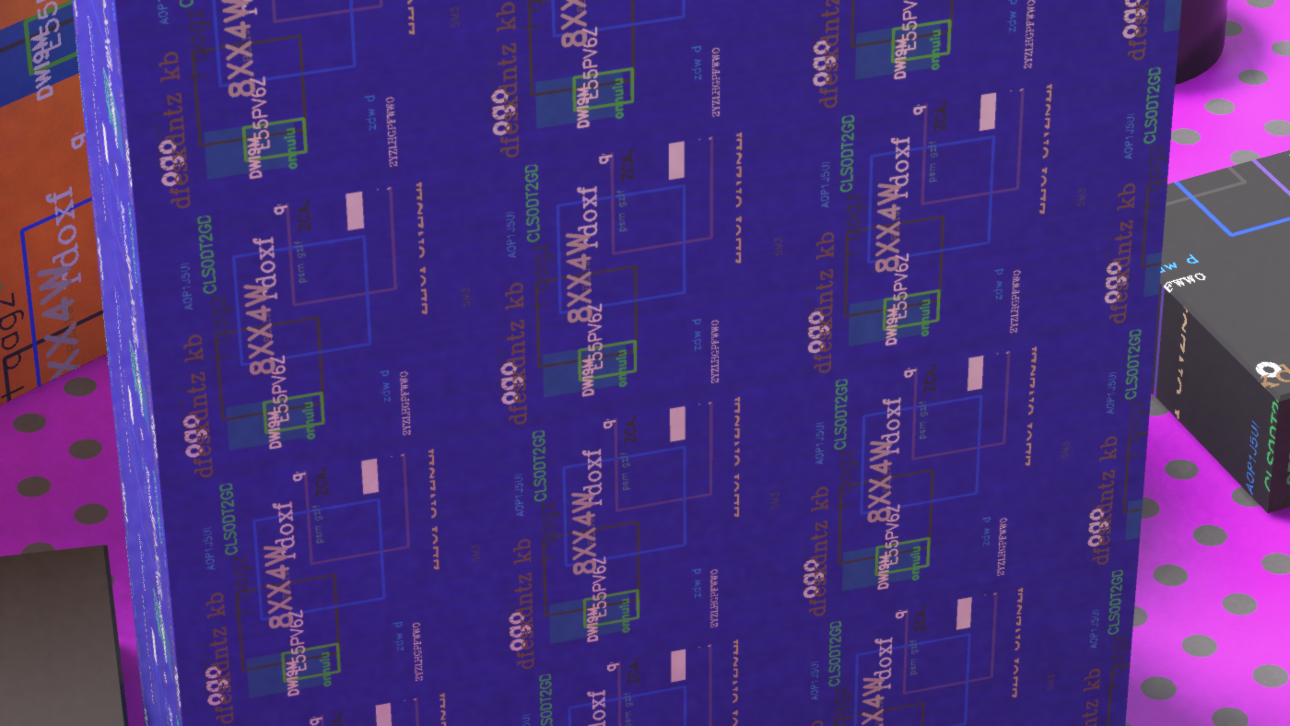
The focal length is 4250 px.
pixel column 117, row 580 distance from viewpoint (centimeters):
82.5
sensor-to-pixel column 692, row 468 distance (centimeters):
69.9
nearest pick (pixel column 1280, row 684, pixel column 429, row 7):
pixel column 429, row 7
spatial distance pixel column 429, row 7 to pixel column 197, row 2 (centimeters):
3.5
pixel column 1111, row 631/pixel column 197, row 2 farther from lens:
pixel column 1111, row 631
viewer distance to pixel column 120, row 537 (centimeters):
83.6
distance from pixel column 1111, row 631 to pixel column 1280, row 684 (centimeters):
6.5
